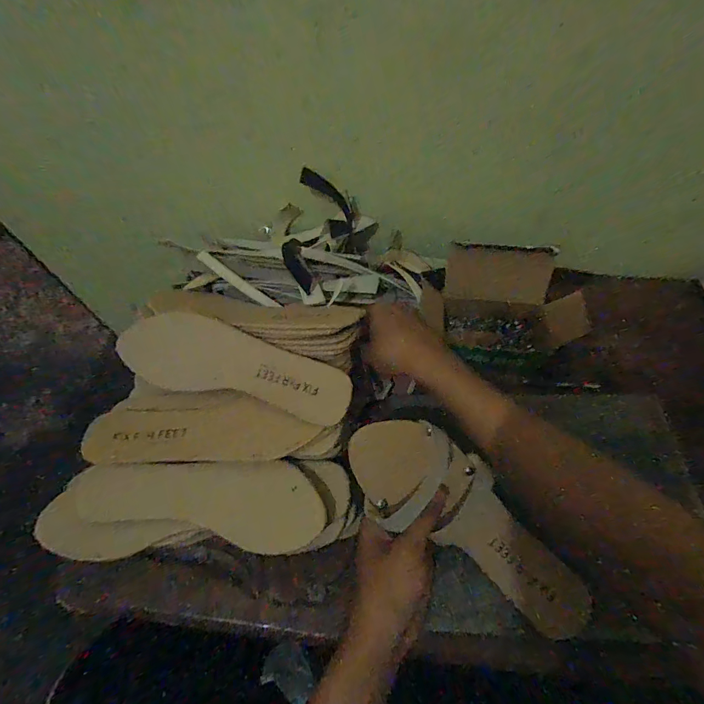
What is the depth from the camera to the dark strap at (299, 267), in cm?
43.2
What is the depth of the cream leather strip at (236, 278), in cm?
43.8
